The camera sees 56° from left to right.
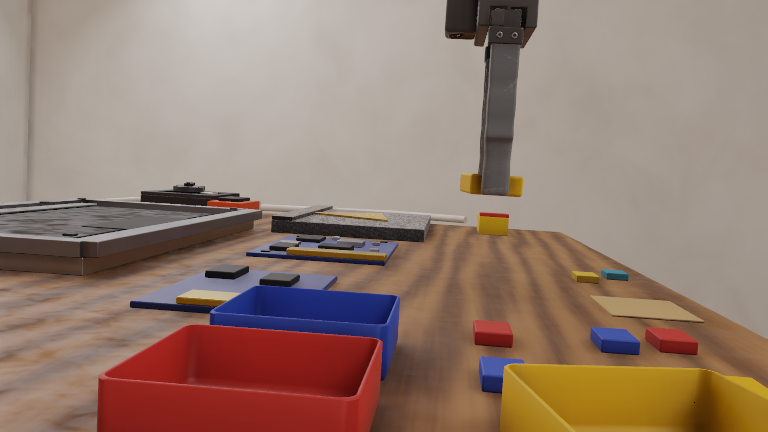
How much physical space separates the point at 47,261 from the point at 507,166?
0.712 meters

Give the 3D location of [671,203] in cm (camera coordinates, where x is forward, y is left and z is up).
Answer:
(352.1, -138.9, 6.0)

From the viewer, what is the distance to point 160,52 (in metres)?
3.701

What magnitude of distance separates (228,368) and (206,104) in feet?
10.982

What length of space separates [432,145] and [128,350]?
3.071 metres

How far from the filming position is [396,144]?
142.59 inches

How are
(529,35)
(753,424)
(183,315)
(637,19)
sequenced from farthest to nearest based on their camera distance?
1. (637,19)
2. (183,315)
3. (529,35)
4. (753,424)

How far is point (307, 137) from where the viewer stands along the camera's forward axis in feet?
12.005

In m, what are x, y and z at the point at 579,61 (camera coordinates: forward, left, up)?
(3.521, -0.944, 0.746)

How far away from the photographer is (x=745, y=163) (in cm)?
348.0

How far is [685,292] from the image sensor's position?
3.539m

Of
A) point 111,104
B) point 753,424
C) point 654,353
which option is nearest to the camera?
point 753,424

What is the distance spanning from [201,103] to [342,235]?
2250mm

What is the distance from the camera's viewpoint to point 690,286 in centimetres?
353.5

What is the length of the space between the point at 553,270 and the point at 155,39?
2.977 m

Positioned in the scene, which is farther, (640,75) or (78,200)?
(640,75)

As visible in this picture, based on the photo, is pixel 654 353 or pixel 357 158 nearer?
pixel 654 353

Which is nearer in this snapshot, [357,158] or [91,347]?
[91,347]

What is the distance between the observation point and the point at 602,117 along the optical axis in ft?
11.569

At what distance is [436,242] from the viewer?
5.593 feet

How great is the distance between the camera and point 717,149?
3488 millimetres

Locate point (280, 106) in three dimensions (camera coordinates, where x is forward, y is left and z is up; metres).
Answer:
(3.662, 0.520, 0.550)

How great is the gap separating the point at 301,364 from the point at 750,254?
3503 millimetres
